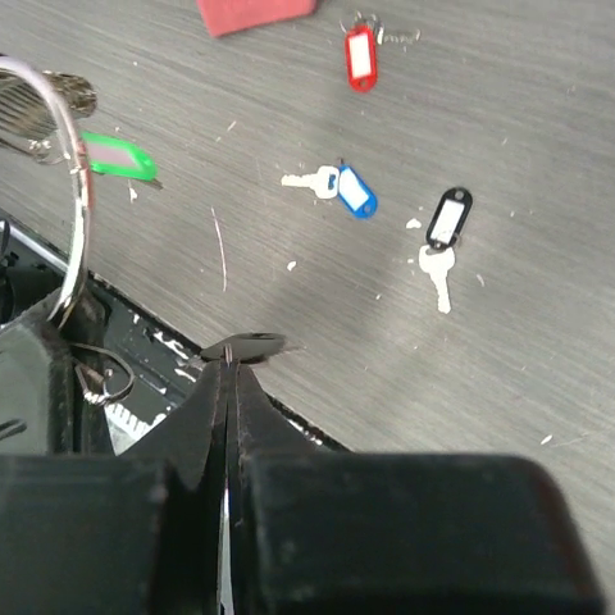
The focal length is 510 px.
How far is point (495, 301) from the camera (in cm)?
36.6
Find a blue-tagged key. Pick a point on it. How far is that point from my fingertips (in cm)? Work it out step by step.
Where the fingertips would meet: pixel (227, 373), depth ≈ 14.9 cm
Blue-tagged key: pixel (360, 199), depth ≈ 40.2 cm
Ahead = object depth - fingertip depth = 40.2 - 14.9 = 25.3 cm
Right of the fingertips ≈ 10.3 cm
Down from the fingertips ≈ -10.9 cm
Distance = √(ahead² + right² + down²) = √(25.3² + 10.3² + (-10.9)²) = 29.4 cm
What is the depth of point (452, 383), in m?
0.386
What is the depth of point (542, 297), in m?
0.351
